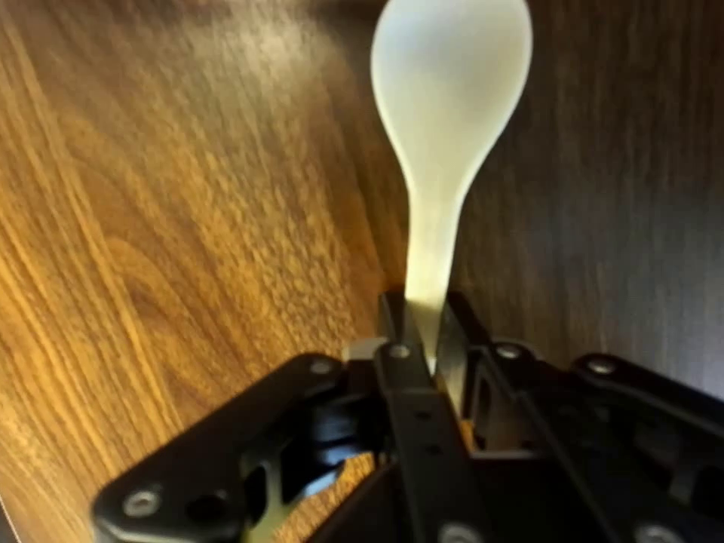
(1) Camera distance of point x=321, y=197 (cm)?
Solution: 16.5 cm.
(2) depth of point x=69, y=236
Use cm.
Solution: 17.7 cm.
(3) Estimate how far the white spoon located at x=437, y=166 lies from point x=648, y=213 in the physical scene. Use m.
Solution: 0.064 m.
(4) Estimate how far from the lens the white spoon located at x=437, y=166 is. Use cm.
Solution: 14.5 cm.
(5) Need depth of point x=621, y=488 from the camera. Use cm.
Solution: 8.1 cm.
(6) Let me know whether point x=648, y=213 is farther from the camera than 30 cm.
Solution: No.
